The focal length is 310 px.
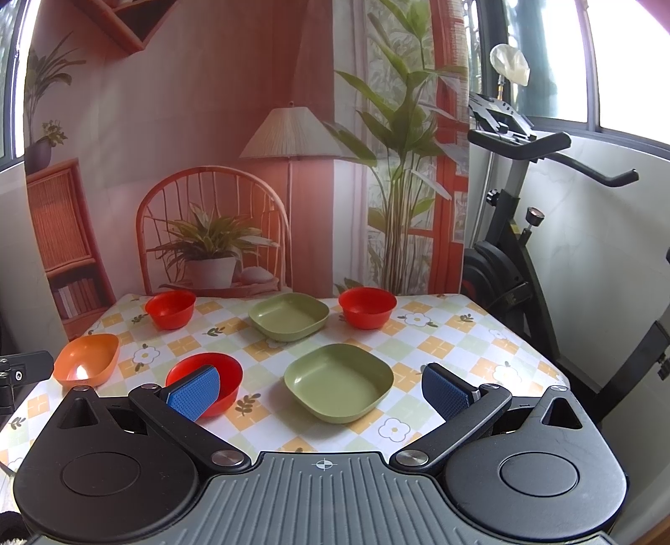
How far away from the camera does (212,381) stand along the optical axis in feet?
0.39

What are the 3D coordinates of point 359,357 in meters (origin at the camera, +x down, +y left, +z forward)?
(0.104, -0.064, 0.497)

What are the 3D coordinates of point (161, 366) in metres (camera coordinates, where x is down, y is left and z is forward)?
(0.134, 0.287, 0.508)

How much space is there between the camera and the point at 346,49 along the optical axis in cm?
58.5

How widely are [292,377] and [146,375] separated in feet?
0.87

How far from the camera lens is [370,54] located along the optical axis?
600 millimetres

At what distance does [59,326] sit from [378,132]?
3.675ft

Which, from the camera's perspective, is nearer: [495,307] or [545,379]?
[545,379]

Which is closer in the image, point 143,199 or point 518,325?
point 143,199

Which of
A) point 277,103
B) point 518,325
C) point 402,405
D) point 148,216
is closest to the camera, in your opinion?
point 402,405

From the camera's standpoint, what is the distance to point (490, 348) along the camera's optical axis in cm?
53.7

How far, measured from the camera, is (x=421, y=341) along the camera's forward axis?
575 millimetres

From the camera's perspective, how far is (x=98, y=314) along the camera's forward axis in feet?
2.60

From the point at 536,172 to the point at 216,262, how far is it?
1.13 meters

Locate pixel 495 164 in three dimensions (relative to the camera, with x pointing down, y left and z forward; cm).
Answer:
(-53.3, -73.0, 107.6)

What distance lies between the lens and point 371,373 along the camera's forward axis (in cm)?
47.3

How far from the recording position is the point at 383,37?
580 mm

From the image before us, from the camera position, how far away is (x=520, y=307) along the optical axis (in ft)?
2.49

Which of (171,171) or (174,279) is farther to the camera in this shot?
(174,279)

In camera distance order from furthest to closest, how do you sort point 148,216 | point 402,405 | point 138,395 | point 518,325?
point 518,325
point 148,216
point 402,405
point 138,395

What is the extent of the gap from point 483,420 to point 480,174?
4.248ft

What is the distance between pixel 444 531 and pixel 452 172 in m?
0.89

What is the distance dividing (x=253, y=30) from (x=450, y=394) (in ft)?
2.62
